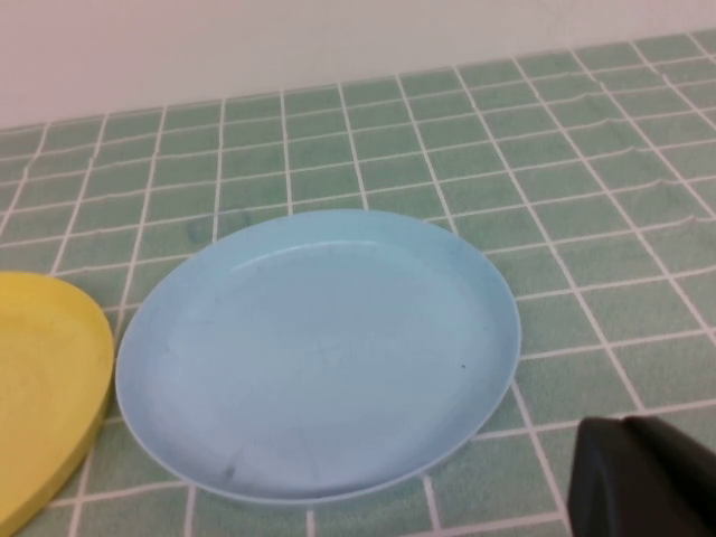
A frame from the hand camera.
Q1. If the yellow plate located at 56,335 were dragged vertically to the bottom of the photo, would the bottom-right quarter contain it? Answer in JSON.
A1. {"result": "no"}

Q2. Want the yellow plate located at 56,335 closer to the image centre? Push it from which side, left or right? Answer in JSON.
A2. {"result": "left"}

